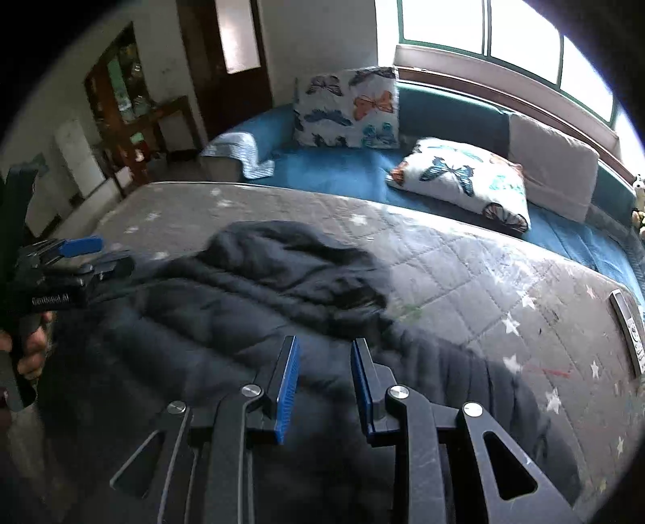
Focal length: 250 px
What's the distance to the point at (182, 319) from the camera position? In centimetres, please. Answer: Around 13.3 cm.
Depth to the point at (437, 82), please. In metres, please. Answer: 0.972 m, roughly.
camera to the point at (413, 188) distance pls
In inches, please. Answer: Approximately 29.8 in.
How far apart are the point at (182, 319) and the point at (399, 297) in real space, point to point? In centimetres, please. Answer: Just about 16.9 cm.
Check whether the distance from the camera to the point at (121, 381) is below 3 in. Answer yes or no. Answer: No.
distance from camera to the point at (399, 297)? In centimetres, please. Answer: Around 20.7 cm.
